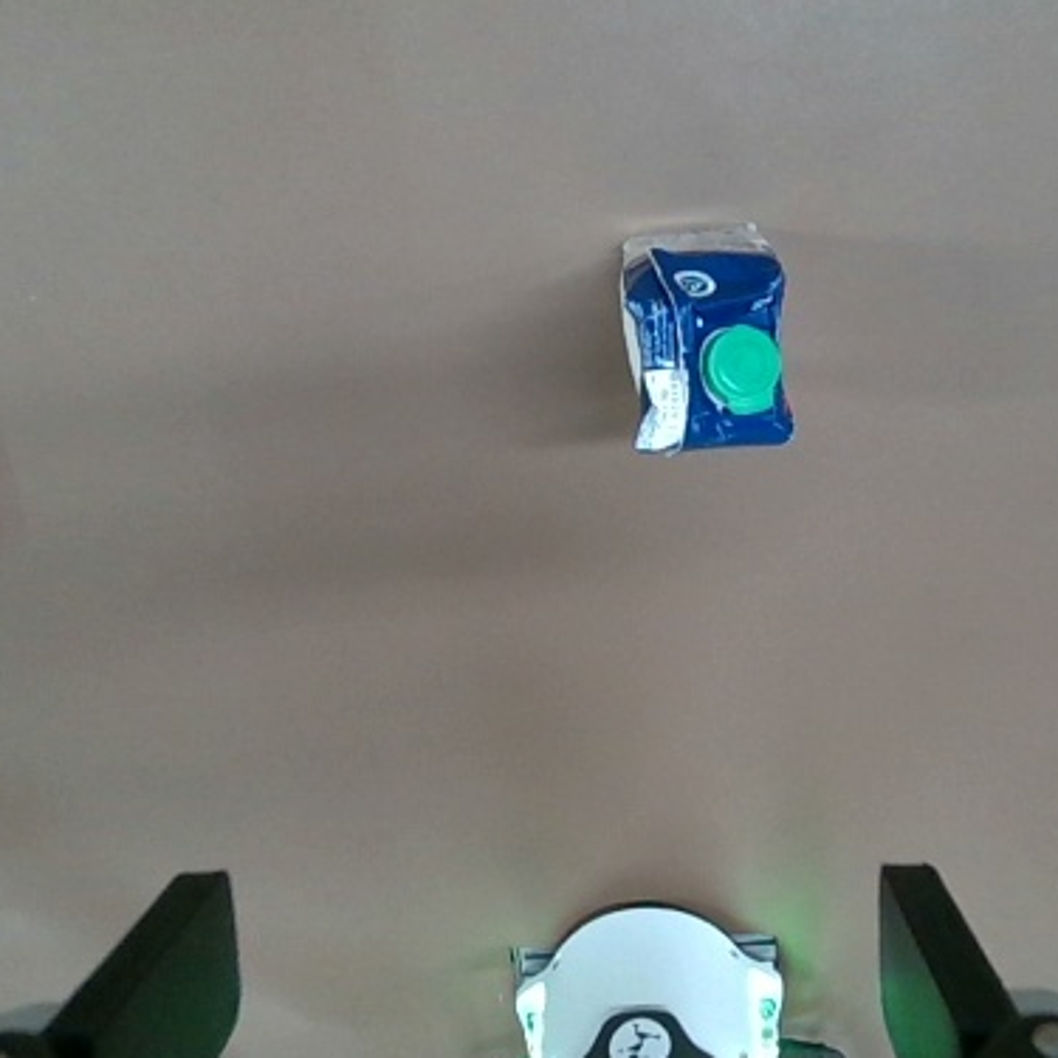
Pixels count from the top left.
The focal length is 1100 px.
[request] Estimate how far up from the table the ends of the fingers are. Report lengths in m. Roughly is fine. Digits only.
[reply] 0.49
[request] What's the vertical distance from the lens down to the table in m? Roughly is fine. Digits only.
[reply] 0.63
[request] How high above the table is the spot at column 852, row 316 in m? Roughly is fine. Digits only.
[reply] 0.00
